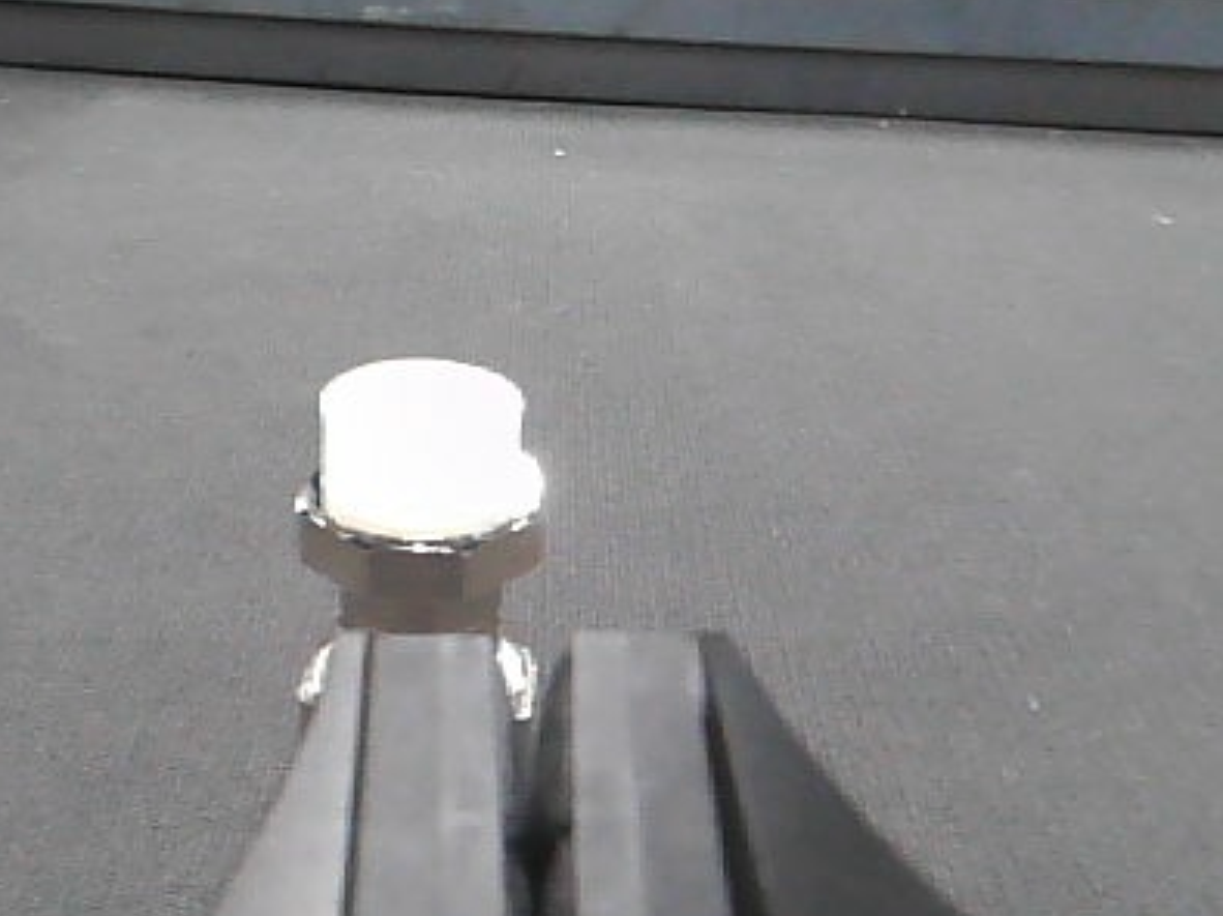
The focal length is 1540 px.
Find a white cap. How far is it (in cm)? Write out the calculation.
Position in the image: (423, 458)
Edges: (321, 450), (519, 450)
Size in the image = 519 - 321 = 198 px
Real size ≈ 3.7 cm
Distance = focal length · real size / size in the image = 1540 · 3.7 / 198 = 28.8 cm
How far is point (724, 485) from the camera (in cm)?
47.8
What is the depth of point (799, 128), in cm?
89.1
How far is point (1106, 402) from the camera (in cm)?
55.0
